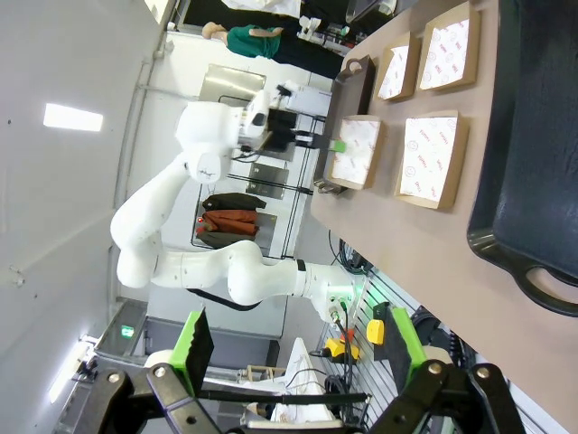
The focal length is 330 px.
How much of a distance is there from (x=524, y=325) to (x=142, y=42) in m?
4.344

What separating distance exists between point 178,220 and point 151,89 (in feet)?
6.072

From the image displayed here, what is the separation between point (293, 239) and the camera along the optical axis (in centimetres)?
462.7

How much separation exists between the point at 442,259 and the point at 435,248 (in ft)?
0.090

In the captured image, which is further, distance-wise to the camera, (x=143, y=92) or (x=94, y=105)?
(x=143, y=92)

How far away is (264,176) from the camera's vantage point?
174.60 inches

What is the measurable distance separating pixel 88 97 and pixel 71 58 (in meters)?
0.521

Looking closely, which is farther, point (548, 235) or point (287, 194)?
point (287, 194)

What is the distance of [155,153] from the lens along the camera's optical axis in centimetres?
407.2

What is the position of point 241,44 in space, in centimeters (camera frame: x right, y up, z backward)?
(-43.0, 158.9, -257.0)

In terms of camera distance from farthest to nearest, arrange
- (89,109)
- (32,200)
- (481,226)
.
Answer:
(89,109) → (32,200) → (481,226)

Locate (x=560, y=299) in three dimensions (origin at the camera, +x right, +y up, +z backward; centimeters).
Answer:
(25.0, -6.9, -22.4)

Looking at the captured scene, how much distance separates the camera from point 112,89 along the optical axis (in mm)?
2917

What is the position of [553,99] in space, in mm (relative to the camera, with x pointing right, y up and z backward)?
(287, 137, -255)

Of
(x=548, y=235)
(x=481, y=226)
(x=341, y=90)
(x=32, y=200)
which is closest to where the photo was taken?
(x=548, y=235)

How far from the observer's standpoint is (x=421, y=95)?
0.548m

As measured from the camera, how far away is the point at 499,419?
0.064 m

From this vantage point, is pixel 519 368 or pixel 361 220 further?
pixel 361 220

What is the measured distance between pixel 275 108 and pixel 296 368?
974 mm

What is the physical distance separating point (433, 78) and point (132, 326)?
15.176 ft

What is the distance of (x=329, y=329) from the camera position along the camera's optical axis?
1056 millimetres

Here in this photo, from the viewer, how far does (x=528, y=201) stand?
11.38 inches

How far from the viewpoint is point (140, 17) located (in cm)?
296.5
